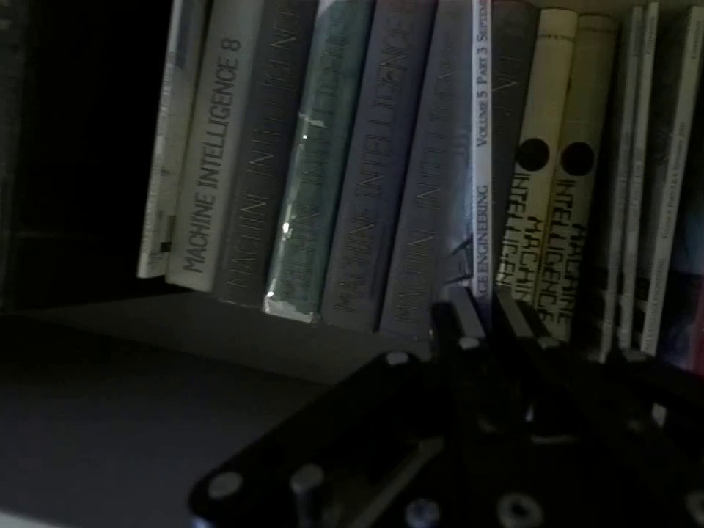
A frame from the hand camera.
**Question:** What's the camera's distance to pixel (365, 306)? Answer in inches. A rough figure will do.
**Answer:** 15 in

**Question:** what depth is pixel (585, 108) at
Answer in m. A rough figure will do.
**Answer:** 0.34 m

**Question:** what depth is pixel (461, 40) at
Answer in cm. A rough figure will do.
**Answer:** 35 cm

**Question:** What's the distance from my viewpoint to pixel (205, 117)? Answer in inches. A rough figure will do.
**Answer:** 15 in

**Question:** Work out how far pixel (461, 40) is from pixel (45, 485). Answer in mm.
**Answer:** 380 mm

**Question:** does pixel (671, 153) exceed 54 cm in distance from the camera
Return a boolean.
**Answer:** false

